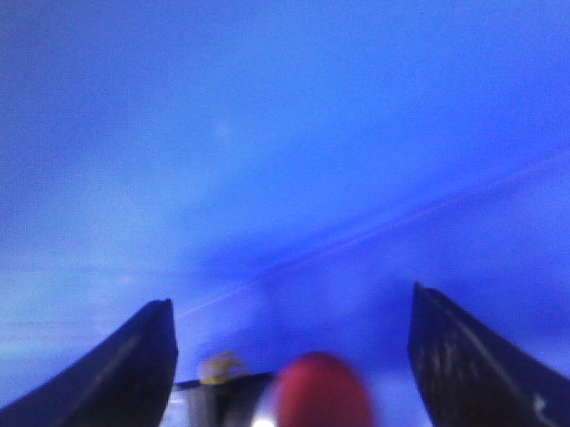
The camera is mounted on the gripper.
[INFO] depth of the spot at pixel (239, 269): 16.2 cm
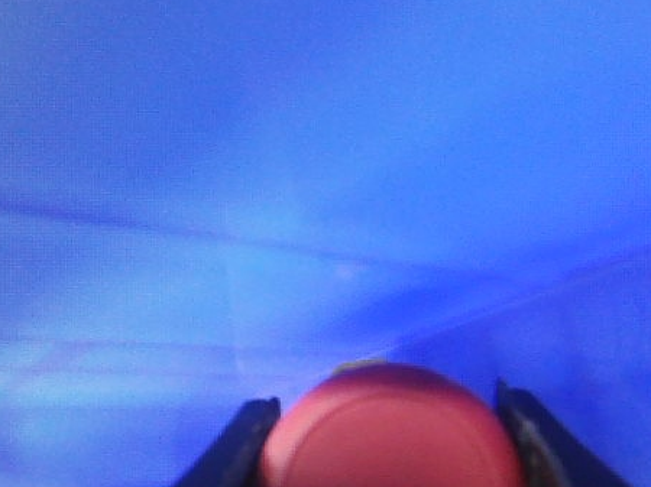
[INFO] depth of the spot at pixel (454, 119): 8.6 cm
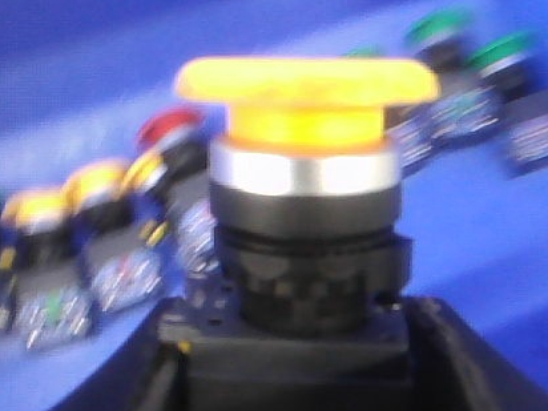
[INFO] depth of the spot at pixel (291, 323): 9.8 cm
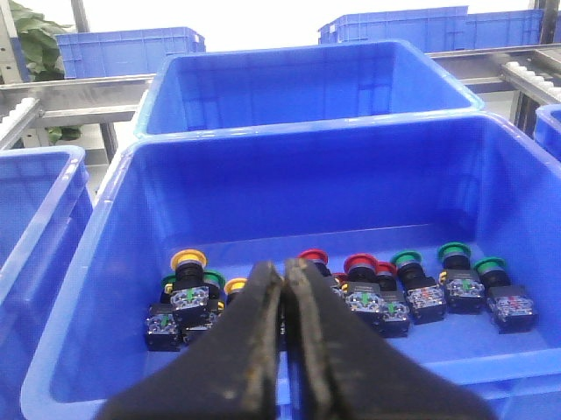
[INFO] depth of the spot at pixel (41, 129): 114.5 cm
